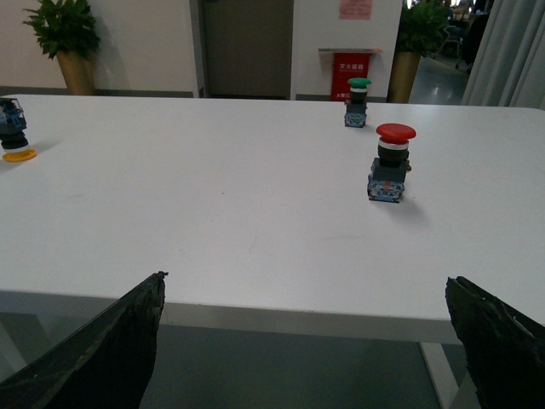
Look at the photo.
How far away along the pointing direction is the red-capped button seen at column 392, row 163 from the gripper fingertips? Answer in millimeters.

242

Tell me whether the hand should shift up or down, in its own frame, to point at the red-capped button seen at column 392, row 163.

down

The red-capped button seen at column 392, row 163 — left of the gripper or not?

No

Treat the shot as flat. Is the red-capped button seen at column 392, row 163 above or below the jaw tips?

Above

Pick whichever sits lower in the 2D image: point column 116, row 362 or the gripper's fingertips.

Point column 116, row 362

